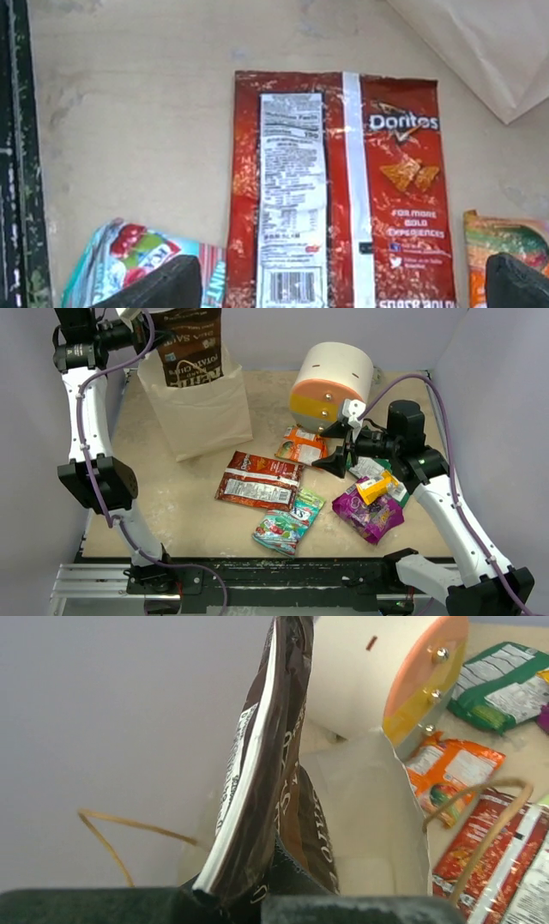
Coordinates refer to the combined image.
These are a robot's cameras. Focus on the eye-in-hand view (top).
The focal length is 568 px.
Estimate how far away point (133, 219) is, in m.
0.45
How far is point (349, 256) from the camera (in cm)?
41.7
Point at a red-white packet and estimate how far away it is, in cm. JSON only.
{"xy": [345, 205], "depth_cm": 43.8}
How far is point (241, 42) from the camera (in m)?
0.52
